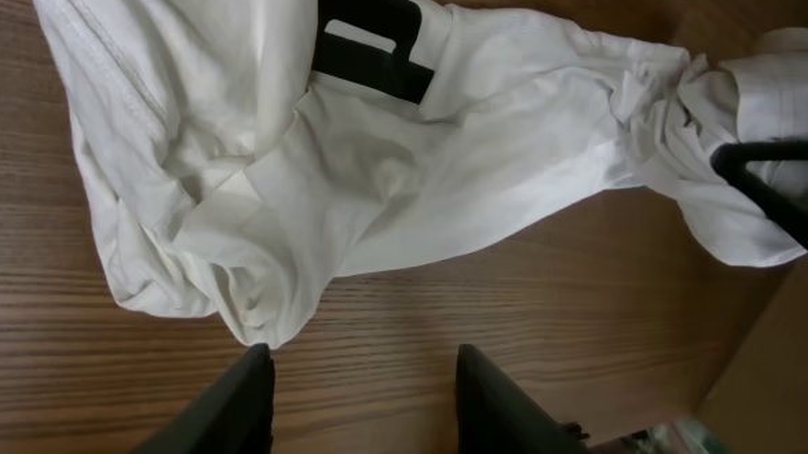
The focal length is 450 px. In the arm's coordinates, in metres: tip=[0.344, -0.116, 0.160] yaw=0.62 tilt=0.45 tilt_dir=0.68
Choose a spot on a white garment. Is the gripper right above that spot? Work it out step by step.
White garment: pixel (277, 179)
Where the gripper would land: (235, 164)
Gap right in the image ≈ 0.018 m
Gap up in the image ≈ -0.011 m
Image right, in the arm's axes = (cos(yaw), sin(yaw)) = (cos(0.62), sin(0.62)) = (0.814, 0.581)
Image up, in the arm's axes = (-sin(yaw), cos(yaw)) = (-0.581, 0.814)
Move = gap right × image right + gap up × image up = 0.018 × (0.814, 0.581) + (-0.011) × (-0.581, 0.814) = (0.021, 0.002) m
Goal = tip + move = (0.344, -0.116) + (0.021, 0.002) = (0.365, -0.114) m
Length of the move = √(0.021² + 0.002²) = 0.021 m
Lined up (within 0.02 m)? 0.021 ≥ 0.02, so no
